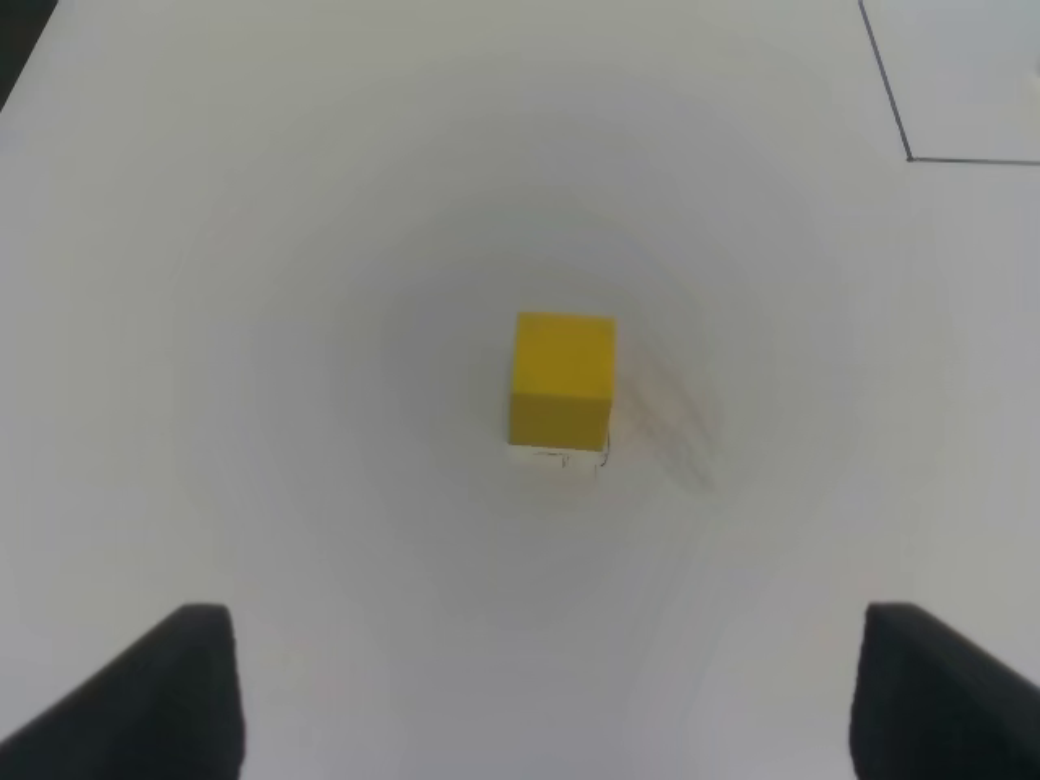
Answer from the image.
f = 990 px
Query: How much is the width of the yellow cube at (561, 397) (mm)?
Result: That'd be about 34 millimeters.
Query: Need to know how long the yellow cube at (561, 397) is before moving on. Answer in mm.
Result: Approximately 50 millimeters.
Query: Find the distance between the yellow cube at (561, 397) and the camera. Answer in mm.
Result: The depth is 328 millimeters.
